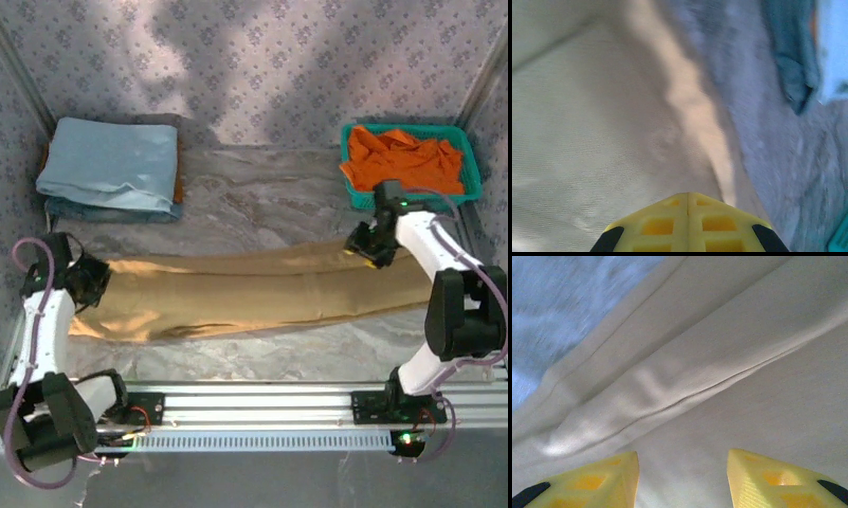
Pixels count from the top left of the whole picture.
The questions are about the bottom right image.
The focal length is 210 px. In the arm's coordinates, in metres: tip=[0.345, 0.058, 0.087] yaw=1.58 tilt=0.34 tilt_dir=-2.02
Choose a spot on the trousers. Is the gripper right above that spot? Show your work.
Trousers: pixel (722, 361)
Where the gripper would land: (710, 401)
Error right in the picture: about 0.008 m
Error up in the picture: about 0.032 m
Picture right, in the arm's axes = (cos(yaw), sin(yaw)) = (cos(1.58), sin(1.58)) = (-0.009, 1.000)
Picture up, in the arm's axes = (-sin(yaw), cos(yaw)) = (-1.000, -0.009)
Move = error right * picture right + error up * picture up = 0.008 * (-0.009, 1.000) + 0.032 * (-1.000, -0.009) = (-0.032, 0.008) m
Goal = tip + move = (0.345, 0.058) + (-0.032, 0.008) = (0.313, 0.066) m
Length of the move = sqrt((-0.032)^2 + 0.008^2) = 0.033 m
Lined up (within 0.02 m)? 0.033 >= 0.02, so no
